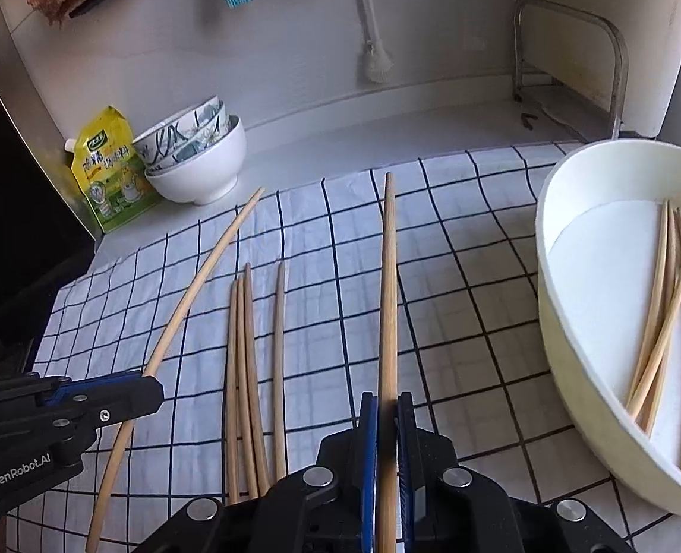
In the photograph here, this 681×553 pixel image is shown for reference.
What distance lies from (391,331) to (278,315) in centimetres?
15.2

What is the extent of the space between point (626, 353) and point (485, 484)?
16.1 cm

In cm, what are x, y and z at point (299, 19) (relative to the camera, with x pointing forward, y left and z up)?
(37.5, 6.1, 32.6)

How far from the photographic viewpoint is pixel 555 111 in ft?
1.188

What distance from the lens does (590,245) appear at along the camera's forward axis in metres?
0.217

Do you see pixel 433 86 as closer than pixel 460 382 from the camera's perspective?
No

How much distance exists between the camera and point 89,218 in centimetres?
47.3

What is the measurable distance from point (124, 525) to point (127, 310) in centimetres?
22.0

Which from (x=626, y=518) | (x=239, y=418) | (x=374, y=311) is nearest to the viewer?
(x=626, y=518)

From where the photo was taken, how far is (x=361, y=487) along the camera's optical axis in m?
0.070

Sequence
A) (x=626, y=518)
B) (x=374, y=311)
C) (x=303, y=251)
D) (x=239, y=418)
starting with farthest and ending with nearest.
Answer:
(x=303, y=251) > (x=374, y=311) > (x=239, y=418) > (x=626, y=518)

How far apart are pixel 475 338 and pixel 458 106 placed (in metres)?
0.374

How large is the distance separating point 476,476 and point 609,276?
201 millimetres

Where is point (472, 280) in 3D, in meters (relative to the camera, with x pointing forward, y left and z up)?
(0.254, -0.096, -0.002)

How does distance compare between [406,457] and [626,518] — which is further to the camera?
[626,518]

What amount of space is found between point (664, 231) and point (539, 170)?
0.129m

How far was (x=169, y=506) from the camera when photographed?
19.6 centimetres

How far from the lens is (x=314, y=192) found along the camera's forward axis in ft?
1.127

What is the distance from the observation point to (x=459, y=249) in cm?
27.8

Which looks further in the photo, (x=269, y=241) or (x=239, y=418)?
(x=269, y=241)

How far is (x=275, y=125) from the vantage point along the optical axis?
474 mm

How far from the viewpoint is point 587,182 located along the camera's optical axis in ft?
0.729

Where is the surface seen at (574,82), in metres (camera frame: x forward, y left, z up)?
(0.302, -0.247, 0.227)
